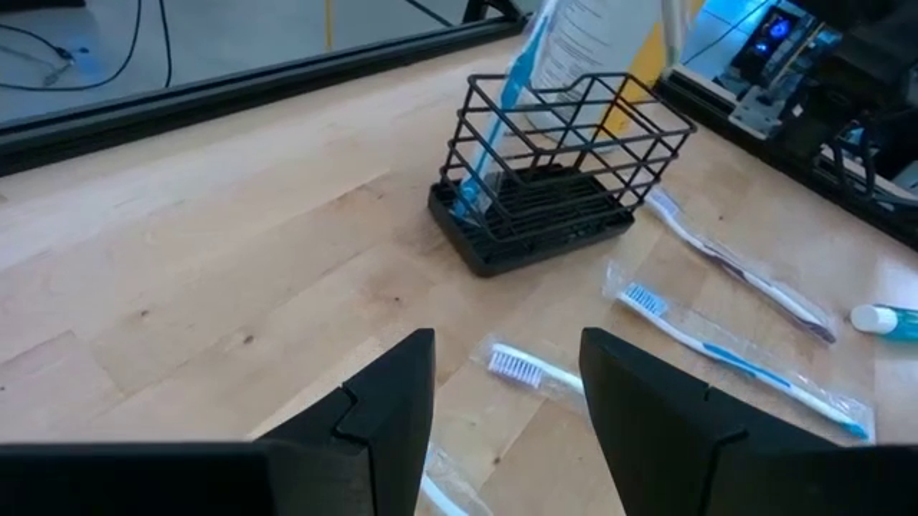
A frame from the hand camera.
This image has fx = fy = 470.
Question: Euclidean distance, fingertips → the white cap? Report lengths in cm.
Answer: 42.4 centimetres.

Question: Does aligning the hand with the toothbrush at (661, 202) involve moving right? Reply YES or NO.
Answer: YES.

Question: How much more forward travel do the fingers need to be level with the toothbrush at (661, 202)? Report lengths in cm.
Answer: 31.1 centimetres.

